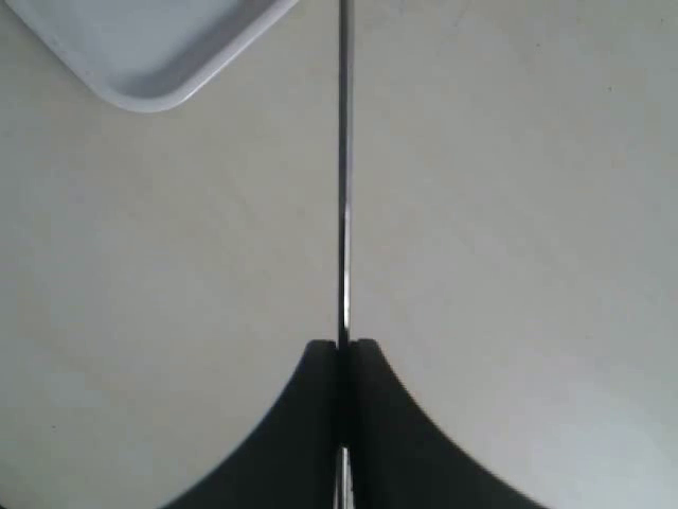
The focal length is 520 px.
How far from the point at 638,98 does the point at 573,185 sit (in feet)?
0.207

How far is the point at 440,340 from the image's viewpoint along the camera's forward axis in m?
0.292

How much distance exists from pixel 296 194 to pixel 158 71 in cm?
8.8

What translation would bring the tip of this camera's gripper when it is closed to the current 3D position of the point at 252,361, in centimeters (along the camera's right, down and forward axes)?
(-4.6, 3.2, 15.3)

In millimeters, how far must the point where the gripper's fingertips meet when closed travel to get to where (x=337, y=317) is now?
158

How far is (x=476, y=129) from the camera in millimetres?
285

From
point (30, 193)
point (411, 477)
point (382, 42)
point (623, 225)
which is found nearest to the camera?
point (411, 477)

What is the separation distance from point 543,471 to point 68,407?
0.266m

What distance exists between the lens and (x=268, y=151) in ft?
0.871

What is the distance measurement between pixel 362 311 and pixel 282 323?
0.044 m

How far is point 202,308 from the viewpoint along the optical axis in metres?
0.266

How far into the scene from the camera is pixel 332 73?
0.880 ft

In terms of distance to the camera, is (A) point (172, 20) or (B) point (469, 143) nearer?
(A) point (172, 20)

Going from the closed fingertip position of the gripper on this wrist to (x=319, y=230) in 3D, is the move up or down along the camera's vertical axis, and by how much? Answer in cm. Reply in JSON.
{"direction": "up", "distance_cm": 3.6}

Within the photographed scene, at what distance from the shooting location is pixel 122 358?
0.857 feet

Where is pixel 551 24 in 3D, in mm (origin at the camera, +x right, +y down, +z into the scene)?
(117, -115, 289)

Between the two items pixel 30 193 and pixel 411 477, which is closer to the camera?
pixel 411 477

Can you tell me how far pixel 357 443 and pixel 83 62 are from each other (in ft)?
0.743

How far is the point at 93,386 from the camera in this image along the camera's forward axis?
26.0cm

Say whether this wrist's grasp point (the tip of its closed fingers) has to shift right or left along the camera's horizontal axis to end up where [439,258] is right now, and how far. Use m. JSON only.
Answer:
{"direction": "right", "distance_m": 0.055}

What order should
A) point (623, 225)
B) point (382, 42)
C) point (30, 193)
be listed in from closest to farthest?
point (30, 193) < point (382, 42) < point (623, 225)

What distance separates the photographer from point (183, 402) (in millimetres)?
269

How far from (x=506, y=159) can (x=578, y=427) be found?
0.167 meters

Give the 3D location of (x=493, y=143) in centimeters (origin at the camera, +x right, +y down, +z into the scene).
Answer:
(8.6, -5.0, 28.8)

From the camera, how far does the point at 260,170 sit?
0.266m

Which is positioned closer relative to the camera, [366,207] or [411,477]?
[411,477]

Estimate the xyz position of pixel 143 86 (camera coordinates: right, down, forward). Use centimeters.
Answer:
(-9.2, -7.1, 25.0)
